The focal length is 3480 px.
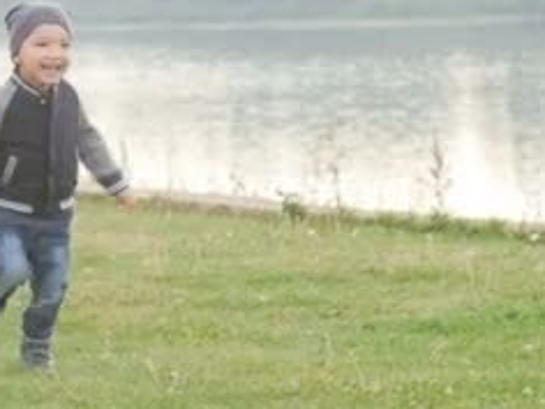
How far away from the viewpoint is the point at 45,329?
469 inches

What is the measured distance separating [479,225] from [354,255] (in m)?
2.01

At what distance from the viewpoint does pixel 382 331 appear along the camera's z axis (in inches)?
514

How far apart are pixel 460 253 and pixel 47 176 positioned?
5059 millimetres

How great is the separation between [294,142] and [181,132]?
10.3 ft

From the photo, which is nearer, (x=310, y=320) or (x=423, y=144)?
(x=310, y=320)

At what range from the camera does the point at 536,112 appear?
2418 inches

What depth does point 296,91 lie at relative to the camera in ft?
254

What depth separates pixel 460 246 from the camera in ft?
56.8

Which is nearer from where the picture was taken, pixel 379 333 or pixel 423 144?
pixel 379 333

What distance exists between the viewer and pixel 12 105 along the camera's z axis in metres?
11.9

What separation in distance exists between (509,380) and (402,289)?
12.0ft

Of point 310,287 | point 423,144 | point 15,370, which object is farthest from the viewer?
point 423,144

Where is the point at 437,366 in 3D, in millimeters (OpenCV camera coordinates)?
(552, 541, 11691)

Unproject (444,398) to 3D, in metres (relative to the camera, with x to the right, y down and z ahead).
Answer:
(0.53, 0.59, 10.71)

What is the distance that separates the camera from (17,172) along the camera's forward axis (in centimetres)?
1187

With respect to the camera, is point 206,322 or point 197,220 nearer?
point 206,322

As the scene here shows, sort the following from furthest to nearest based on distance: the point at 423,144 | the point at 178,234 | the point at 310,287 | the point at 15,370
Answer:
the point at 423,144 → the point at 178,234 → the point at 310,287 → the point at 15,370

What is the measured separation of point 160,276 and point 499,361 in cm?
411

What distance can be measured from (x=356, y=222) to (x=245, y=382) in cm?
787

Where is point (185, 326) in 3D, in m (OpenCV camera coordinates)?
(-0.33, 0.47, 13.40)

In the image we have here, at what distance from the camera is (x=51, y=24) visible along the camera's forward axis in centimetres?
1181

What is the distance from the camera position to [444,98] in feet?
230
